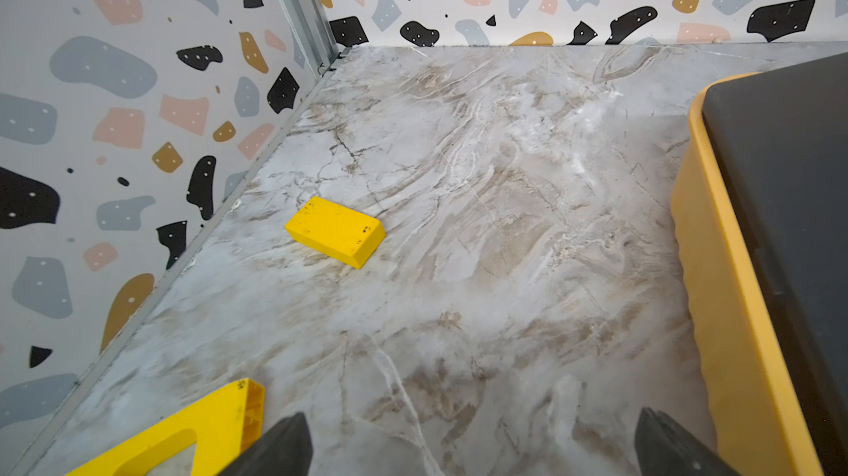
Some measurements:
Would the yellow box seen at 345,234 make it through a 2 inches-wide passage? -> yes
In this picture, how far from the camera is the black case seen at 836,137? Answer in inches. -> 5.2
I want to know how far the yellow bin is from the camera. Answer in inches. -> 4.0
